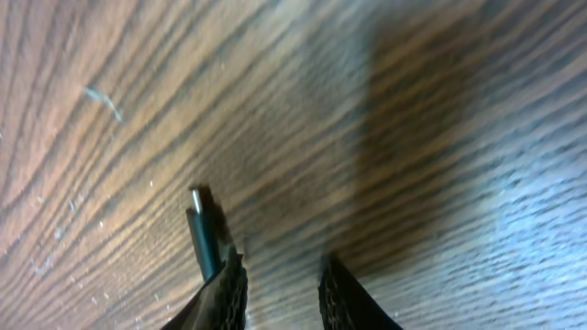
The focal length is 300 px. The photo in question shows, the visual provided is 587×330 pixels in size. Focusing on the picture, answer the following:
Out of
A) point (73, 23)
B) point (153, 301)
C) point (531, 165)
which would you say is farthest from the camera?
point (153, 301)

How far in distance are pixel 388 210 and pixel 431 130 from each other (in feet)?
0.08

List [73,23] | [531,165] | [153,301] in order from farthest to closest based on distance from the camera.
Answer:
[153,301]
[73,23]
[531,165]

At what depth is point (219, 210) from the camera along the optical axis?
0.10 m

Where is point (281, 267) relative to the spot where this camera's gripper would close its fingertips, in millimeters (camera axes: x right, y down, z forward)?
(-3, 1, 8)

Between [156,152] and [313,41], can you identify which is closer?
[313,41]

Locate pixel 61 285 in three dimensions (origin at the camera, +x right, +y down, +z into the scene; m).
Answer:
(-0.124, 0.066, 0.159)

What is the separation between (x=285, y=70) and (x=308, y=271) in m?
0.07

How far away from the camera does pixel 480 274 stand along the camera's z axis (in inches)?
3.18

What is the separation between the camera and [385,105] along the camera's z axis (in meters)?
0.07

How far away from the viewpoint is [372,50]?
6.8 cm

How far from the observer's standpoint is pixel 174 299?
0.13 metres

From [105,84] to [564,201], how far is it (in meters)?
0.13

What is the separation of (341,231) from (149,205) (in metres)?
0.07

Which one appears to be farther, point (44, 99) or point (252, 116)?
point (44, 99)

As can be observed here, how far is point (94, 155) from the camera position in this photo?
0.362 ft

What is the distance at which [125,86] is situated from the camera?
0.307ft

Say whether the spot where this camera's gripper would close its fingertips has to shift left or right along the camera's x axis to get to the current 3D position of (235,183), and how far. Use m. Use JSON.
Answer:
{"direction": "left", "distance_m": 0.017}

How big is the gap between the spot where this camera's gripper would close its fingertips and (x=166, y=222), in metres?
0.05

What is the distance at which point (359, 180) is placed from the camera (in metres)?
0.08

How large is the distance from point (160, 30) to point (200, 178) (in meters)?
0.04

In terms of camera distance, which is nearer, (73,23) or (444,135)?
(444,135)

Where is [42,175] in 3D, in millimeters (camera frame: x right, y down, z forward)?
(-106, 5, 126)

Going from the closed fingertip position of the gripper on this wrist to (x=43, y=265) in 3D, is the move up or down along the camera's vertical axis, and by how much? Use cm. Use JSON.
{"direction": "down", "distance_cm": 1.9}

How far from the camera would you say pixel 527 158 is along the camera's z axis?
0.07 metres

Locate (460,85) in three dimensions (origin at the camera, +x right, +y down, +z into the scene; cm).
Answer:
(3.7, -1.7, 6.5)
